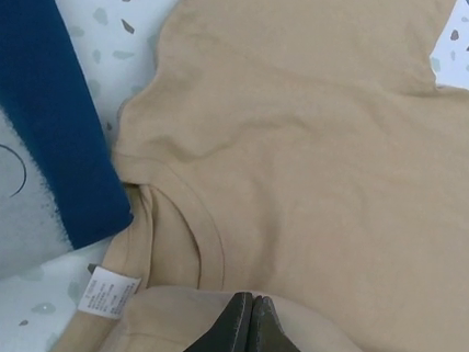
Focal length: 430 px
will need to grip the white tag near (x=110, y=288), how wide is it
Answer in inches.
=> 1.0 inches
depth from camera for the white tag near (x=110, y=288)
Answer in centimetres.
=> 27.0 centimetres
